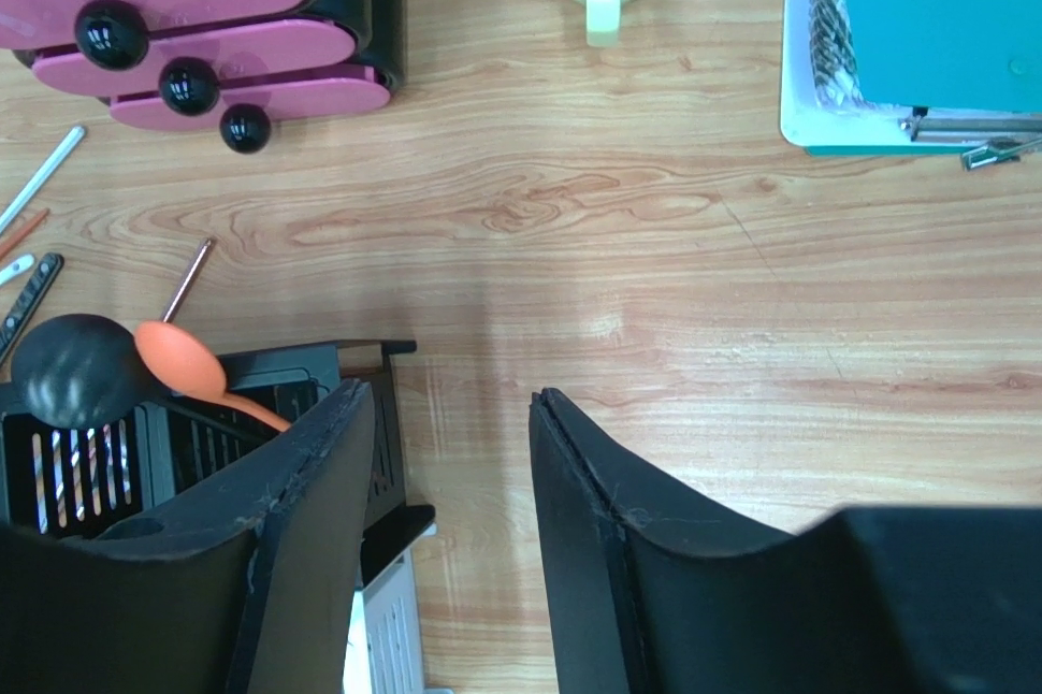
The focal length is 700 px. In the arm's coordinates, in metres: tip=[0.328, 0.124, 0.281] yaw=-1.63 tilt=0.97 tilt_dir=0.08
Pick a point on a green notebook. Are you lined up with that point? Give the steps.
Green notebook: pixel (965, 15)
Where the gripper would land, going straight down: (548, 379)
Error right in the image ≈ 0.198 m
Error up in the image ≈ 0.165 m
Image right, in the arm's axes = (cos(yaw), sin(yaw)) = (cos(-1.63), sin(-1.63)) = (-0.059, -0.998)
Image up, in the arm's axes = (-sin(yaw), cos(yaw)) = (0.998, -0.059)
Move = error right × image right + error up × image up = 0.198 × (-0.059, -0.998) + 0.165 × (0.998, -0.059) = (0.153, -0.207) m
Goal = tip + move = (0.328, 0.124) + (0.153, -0.207) = (0.481, -0.083) m
Length of the move = √(0.153² + (-0.207)²) = 0.257 m
Lined up (within 0.02 m)? 0.257 ≥ 0.02, so no
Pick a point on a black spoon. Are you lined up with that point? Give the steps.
Black spoon: pixel (74, 370)
Where the gripper would land, going straight down: (548, 379)
Error right in the image ≈ -0.184 m
Error up in the image ≈ 0.008 m
Image right, in the arm's axes = (cos(yaw), sin(yaw)) = (cos(-1.63), sin(-1.63)) = (-0.059, -0.998)
Image up, in the arm's axes = (-sin(yaw), cos(yaw)) = (0.998, -0.059)
Move = error right × image right + error up × image up = -0.184 × (-0.059, -0.998) + 0.008 × (0.998, -0.059) = (0.019, 0.183) m
Goal = tip + move = (0.328, 0.124) + (0.019, 0.183) = (0.347, 0.307) m
Length of the move = √(0.019² + 0.183²) = 0.184 m
Lined up (within 0.02 m)? 0.184 ≥ 0.02, so no
